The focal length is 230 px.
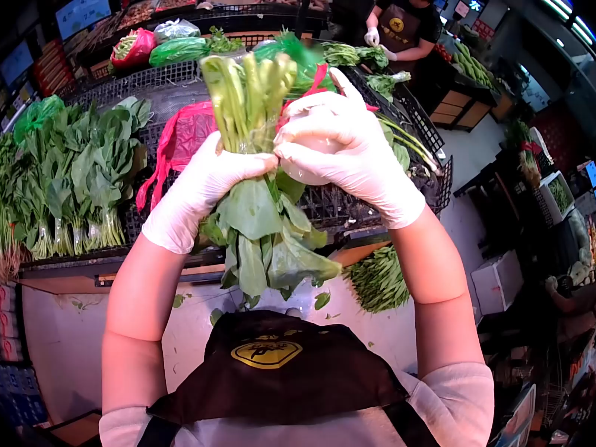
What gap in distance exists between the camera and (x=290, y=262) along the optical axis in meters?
0.280

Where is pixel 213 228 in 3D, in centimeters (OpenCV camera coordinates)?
(-9.0, 0.5, 23.4)

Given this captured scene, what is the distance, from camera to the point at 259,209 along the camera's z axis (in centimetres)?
21.9

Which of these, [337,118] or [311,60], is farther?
[311,60]

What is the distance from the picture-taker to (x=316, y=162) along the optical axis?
0.185 metres

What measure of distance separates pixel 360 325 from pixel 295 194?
125.0cm

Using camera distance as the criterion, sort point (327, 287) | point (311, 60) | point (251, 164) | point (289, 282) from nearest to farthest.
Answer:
point (251, 164) < point (289, 282) < point (311, 60) < point (327, 287)

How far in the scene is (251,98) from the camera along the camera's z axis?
17.8 centimetres

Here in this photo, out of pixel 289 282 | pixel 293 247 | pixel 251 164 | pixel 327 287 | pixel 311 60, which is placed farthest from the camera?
pixel 327 287

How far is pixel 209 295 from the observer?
1.200 meters

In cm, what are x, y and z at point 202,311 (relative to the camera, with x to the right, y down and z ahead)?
(-53.5, 49.3, 114.1)

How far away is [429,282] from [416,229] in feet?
0.250

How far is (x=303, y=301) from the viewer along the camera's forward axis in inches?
50.70

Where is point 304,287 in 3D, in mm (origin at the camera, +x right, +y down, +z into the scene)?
(40, 376, 1320)

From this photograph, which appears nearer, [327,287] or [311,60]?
[311,60]

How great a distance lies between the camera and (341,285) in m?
1.378

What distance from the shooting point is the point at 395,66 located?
117.4 centimetres

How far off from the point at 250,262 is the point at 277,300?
1117mm

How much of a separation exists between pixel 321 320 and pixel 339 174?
1241 mm

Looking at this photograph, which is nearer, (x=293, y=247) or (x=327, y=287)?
(x=293, y=247)

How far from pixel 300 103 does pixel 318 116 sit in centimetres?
3.6

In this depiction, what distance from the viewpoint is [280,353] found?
0.238 metres

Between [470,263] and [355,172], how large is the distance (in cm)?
214.6
